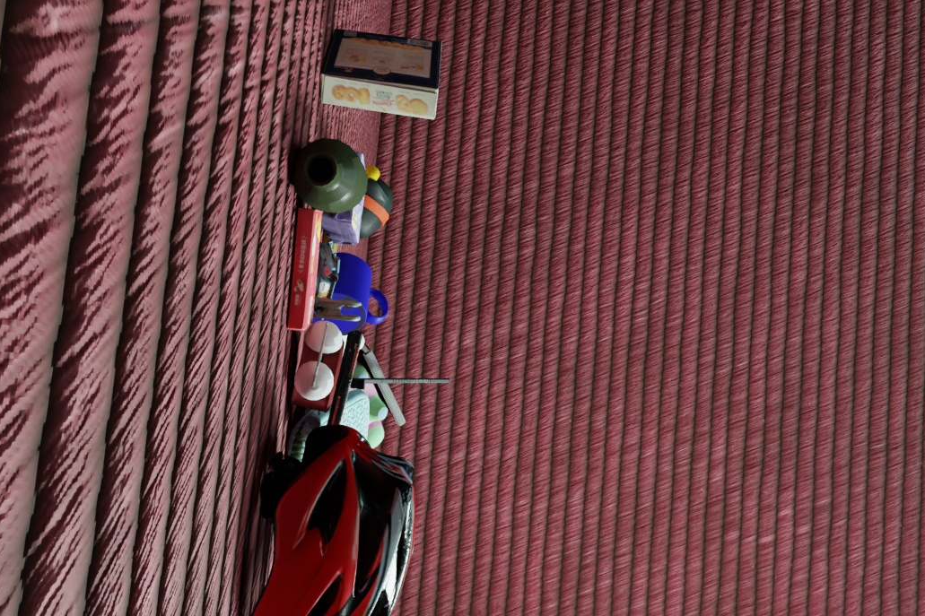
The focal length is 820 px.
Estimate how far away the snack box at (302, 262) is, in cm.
92.5
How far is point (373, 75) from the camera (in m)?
1.016
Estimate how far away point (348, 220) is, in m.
1.083
